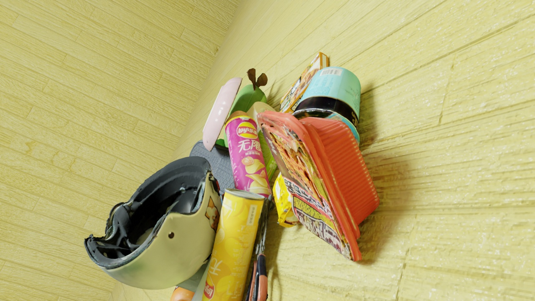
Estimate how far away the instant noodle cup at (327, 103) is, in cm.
57.8
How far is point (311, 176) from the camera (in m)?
0.43
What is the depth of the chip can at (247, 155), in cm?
77.3
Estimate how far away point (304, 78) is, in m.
0.81
